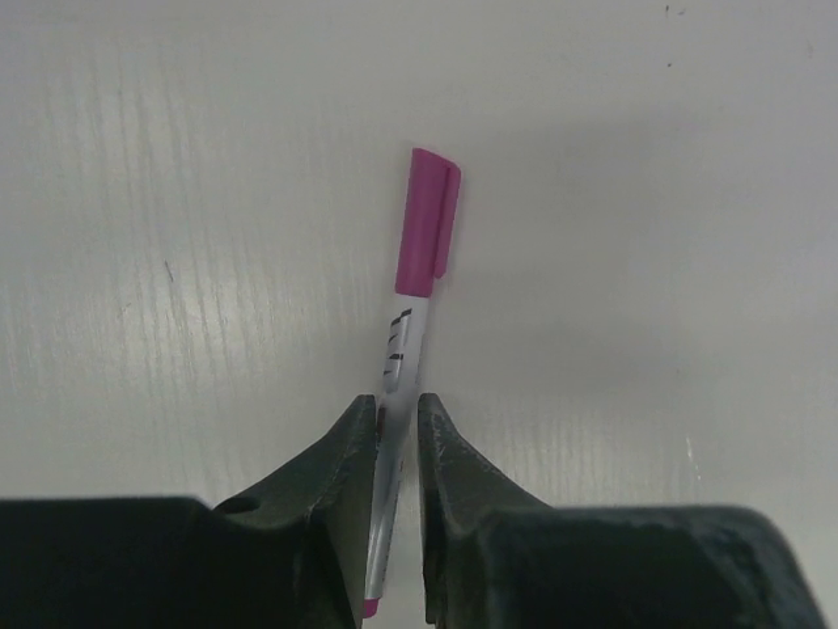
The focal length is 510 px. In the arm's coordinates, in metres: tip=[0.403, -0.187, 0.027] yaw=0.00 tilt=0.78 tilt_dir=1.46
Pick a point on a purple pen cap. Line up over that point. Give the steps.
Purple pen cap: pixel (428, 220)
Spot straight below the gripper: (396, 402)
Gap right in the picture ≈ 0.009 m
Gap up in the picture ≈ 0.053 m
Picture right, in the arm's axes = (cos(yaw), sin(yaw)) = (cos(0.00), sin(0.00)) = (1.000, 0.000)
Picture up, in the arm's axes = (-sin(yaw), cos(yaw)) = (0.000, 1.000)
Move = gap right · picture right + gap up · picture up = 0.009 · (1.000, 0.000) + 0.053 · (0.000, 1.000) = (0.009, 0.053) m
Target = tip + move = (0.403, -0.187) + (0.009, 0.053) = (0.412, -0.134) m
Distance to move = √(0.009² + 0.053²) = 0.054 m
Already lined up (within 0.02 m)? 0.054 ≥ 0.02, so no
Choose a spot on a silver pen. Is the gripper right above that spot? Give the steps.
Silver pen: pixel (400, 347)
Spot straight below the gripper: (396, 402)
Gap right in the picture ≈ 0.001 m
Gap up in the picture ≈ 0.016 m
Picture right, in the arm's axes = (cos(yaw), sin(yaw)) = (cos(0.00), sin(0.00)) = (1.000, 0.000)
Picture up, in the arm's axes = (-sin(yaw), cos(yaw)) = (0.000, 1.000)
Move = gap right · picture right + gap up · picture up = 0.001 · (1.000, 0.000) + 0.016 · (0.000, 1.000) = (0.001, 0.016) m
Target = tip + move = (0.403, -0.187) + (0.001, 0.016) = (0.404, -0.171) m
Distance to move = √(0.001² + 0.016²) = 0.016 m
Lined up (within 0.02 m)? 0.016 < 0.02, so yes
